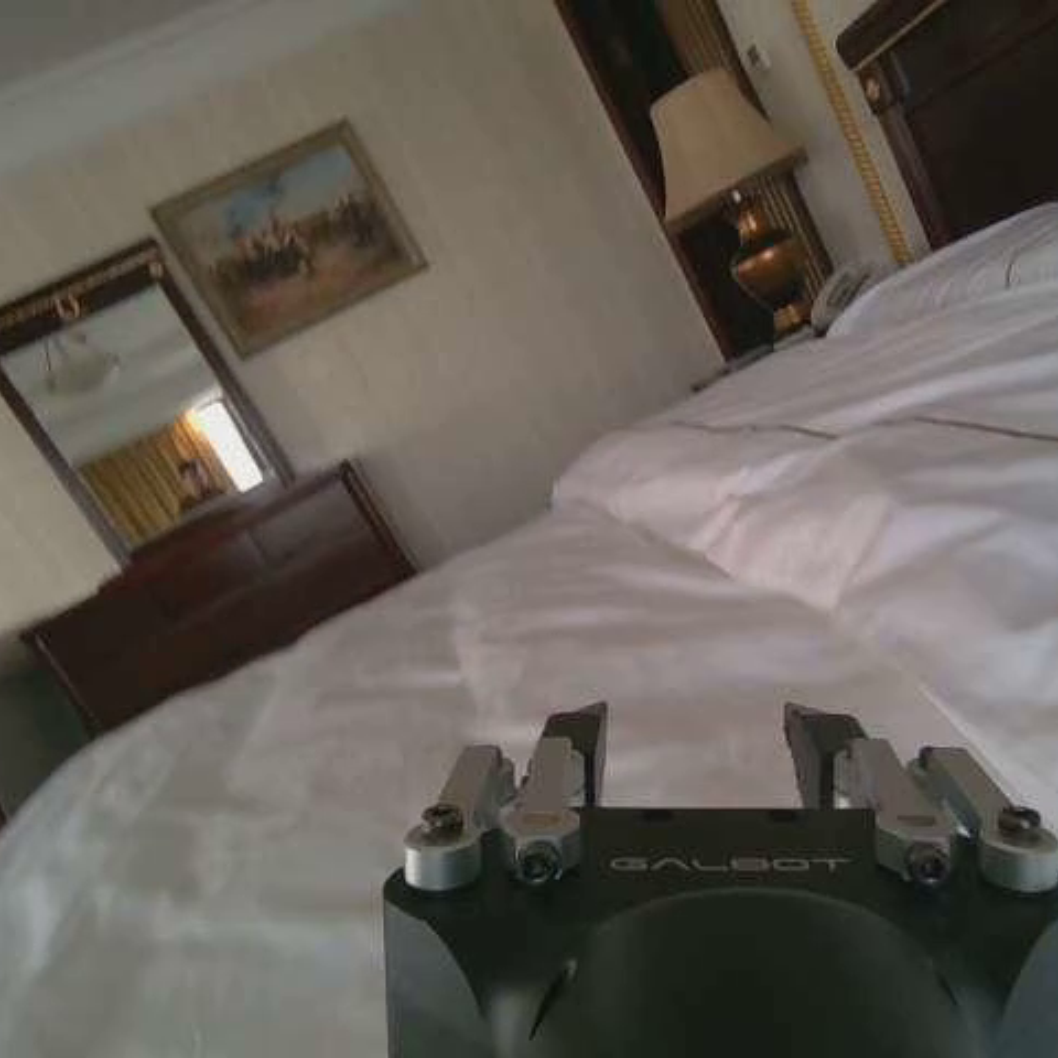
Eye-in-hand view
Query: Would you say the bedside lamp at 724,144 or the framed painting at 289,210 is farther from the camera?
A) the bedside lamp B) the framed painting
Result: B
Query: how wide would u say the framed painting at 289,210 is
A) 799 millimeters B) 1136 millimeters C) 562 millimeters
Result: A
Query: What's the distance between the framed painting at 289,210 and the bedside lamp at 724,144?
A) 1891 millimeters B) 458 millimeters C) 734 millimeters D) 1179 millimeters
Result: A
